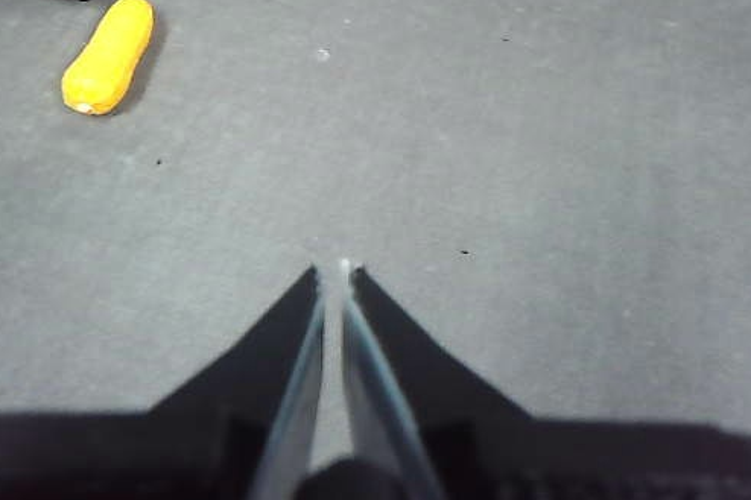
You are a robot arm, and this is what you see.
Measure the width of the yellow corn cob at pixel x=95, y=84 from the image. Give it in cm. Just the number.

4.1

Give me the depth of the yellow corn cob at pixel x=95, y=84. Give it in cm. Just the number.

53.3

